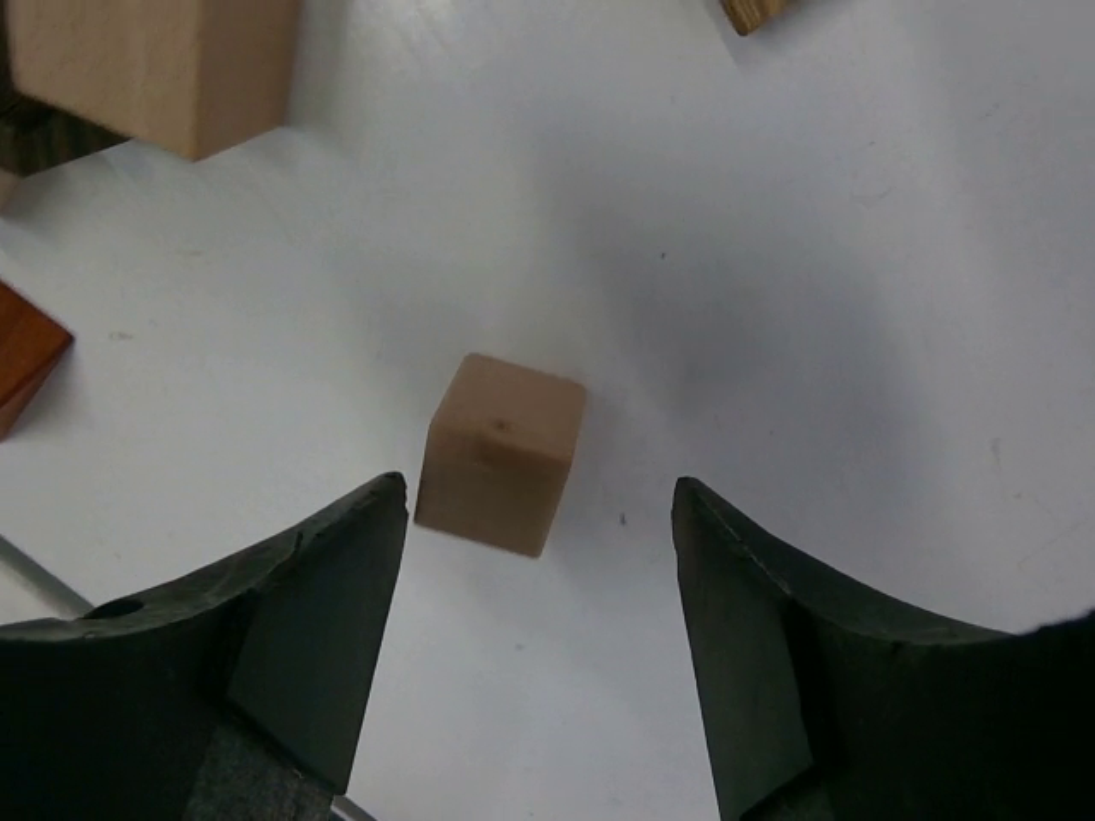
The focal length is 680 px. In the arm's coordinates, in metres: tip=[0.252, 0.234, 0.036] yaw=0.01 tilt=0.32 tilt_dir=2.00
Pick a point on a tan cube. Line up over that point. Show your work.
Tan cube: at (500, 454)
Where the gripper would land: (536, 490)
Gap right in the image ≈ -0.006 m
Gap up in the image ≈ 0.014 m
Image right, in the arm's axes = (cos(yaw), sin(yaw)) = (cos(0.01), sin(0.01)) = (1.000, 0.010)
Image up, in the arm's axes = (-sin(yaw), cos(yaw)) = (-0.010, 1.000)
Move = gap right × image right + gap up × image up = -0.006 × (1.000, 0.010) + 0.014 × (-0.010, 1.000) = (-0.006, 0.014) m
Target = tip + move = (0.252, 0.234) + (-0.006, 0.014) = (0.246, 0.248) m
Distance to move = √((-0.006)² + 0.014²) = 0.015 m
Already lined up (within 0.02 m)? 0.015 < 0.02, so yes
